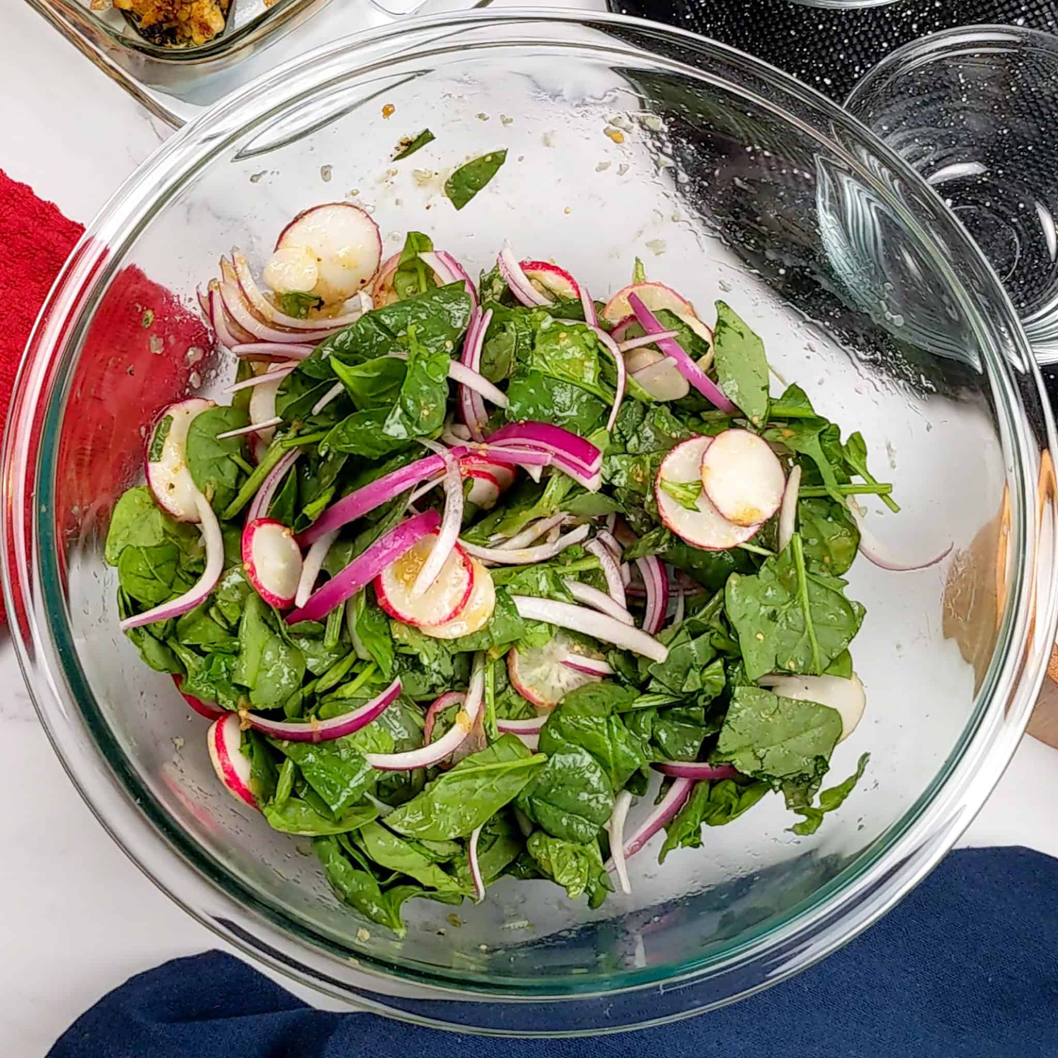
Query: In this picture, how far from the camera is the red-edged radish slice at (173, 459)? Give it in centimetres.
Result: 49.7
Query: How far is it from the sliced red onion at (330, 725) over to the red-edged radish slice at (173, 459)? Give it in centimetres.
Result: 9.3
